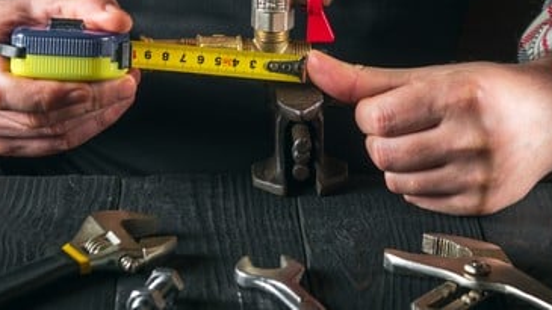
Prompt: What's the span of the yellow measuring tape blade @ 218,61 along its longest direction, in cm?
Response: 10.2 cm

Prompt: Jaw opening for the yellow measuring tape blade @ 218,61, in cm?
Response: 1.6 cm

